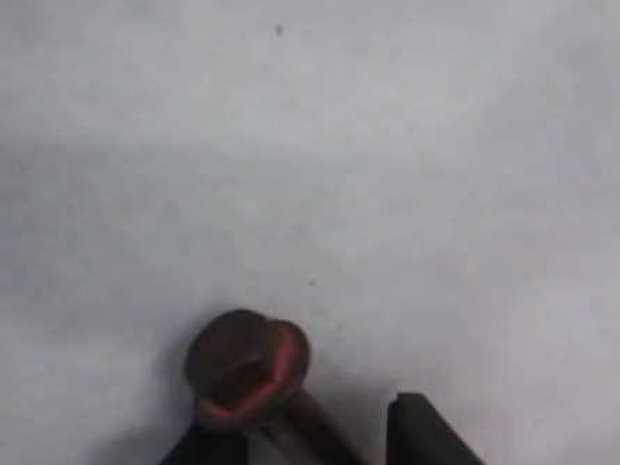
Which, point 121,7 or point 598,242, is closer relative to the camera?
point 121,7

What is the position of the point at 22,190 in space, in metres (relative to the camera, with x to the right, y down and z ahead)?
(-0.040, -0.006, 0.095)

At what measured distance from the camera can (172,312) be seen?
10.8 cm

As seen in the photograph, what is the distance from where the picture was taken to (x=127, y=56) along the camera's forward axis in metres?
0.09

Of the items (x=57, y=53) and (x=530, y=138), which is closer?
(x=57, y=53)

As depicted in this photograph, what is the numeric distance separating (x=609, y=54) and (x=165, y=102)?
76mm

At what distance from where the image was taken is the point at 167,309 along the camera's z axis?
10.8cm

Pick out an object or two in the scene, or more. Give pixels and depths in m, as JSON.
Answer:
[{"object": "copper-coloured flange-head bolt", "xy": [248, 365], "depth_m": 0.101}]

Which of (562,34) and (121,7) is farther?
(562,34)

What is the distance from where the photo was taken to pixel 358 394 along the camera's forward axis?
0.410ft

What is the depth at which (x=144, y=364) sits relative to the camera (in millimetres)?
110

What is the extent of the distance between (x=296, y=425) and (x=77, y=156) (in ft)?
0.18

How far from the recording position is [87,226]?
0.326 feet

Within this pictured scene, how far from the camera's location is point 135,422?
4.44 inches

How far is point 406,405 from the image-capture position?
109mm

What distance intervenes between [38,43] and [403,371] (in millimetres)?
82

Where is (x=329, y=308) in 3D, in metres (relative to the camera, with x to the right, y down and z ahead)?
(0.003, 0.013, 0.117)

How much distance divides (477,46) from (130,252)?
6.4 cm
